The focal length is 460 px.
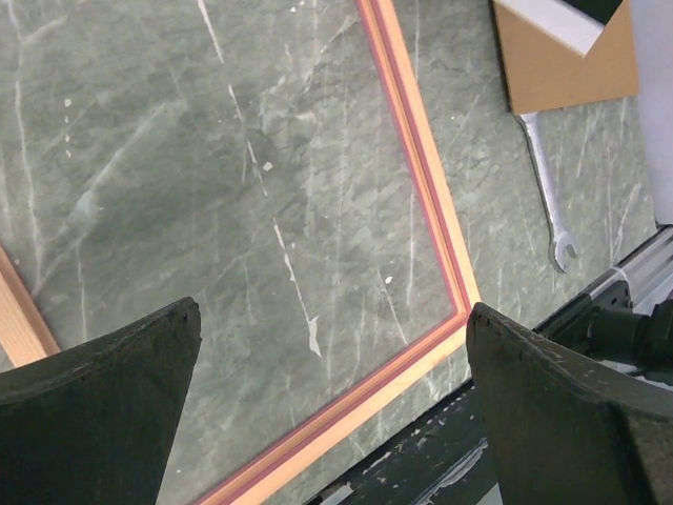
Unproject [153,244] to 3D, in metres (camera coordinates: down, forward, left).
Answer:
(-0.005, 0.293, 0.117)

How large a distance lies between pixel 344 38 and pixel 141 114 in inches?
6.87

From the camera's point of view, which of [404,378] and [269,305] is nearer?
[269,305]

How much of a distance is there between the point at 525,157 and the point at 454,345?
9.15 inches

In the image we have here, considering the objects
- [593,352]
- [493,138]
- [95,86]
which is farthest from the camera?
[593,352]

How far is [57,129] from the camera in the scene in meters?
0.265

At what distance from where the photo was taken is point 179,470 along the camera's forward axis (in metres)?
0.304

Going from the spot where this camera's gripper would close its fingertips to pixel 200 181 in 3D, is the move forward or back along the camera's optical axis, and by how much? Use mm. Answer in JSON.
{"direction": "forward", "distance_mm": 160}

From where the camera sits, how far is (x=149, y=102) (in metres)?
0.291

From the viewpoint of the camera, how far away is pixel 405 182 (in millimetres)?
405

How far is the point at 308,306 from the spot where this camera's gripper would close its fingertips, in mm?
207

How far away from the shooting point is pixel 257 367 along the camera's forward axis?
332 millimetres

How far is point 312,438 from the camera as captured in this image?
13.36 inches

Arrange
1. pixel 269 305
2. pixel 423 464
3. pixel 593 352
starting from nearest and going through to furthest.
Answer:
pixel 269 305, pixel 423 464, pixel 593 352

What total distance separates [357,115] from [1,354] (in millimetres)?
291

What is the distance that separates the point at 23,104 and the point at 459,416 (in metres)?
0.429

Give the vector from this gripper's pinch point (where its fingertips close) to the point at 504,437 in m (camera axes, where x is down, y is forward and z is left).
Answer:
(0.027, -0.039, -0.043)

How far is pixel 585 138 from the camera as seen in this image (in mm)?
564

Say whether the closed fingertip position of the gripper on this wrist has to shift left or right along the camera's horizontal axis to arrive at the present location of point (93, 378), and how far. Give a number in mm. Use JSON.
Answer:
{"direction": "left", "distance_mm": 46}

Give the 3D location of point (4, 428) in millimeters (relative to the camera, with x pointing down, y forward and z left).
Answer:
(25, 66, 48)

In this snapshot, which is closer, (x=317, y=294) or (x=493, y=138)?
(x=317, y=294)

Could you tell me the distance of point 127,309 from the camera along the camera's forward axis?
0.938 feet

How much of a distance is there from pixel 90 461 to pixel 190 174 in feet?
0.794

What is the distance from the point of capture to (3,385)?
7.8 cm

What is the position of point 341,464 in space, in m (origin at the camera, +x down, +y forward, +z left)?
(0.176, 0.374, -0.004)

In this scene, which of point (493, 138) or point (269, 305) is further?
point (493, 138)

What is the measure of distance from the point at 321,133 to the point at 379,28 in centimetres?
10.6
